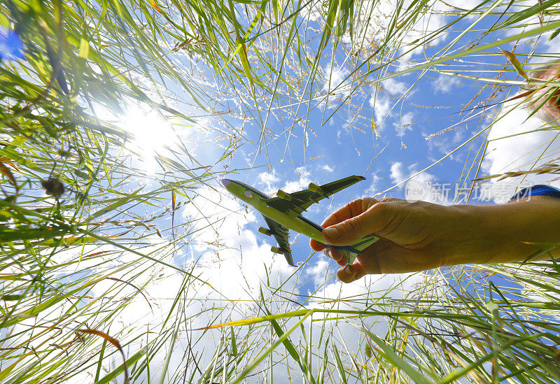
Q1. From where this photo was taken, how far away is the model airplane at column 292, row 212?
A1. 25.6 cm.

